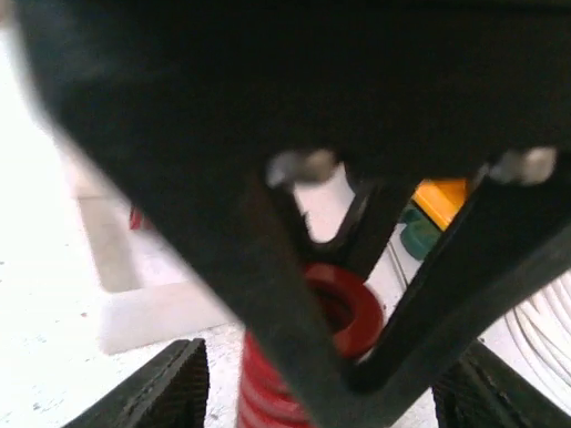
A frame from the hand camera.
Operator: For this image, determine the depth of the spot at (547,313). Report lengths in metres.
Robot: 0.377m
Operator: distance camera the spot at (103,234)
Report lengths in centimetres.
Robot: 30.6cm
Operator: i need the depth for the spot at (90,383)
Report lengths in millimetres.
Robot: 238mm
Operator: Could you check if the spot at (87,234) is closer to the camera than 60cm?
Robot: Yes
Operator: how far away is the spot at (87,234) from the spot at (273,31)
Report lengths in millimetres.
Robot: 292mm
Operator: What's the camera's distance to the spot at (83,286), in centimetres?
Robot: 27.4cm
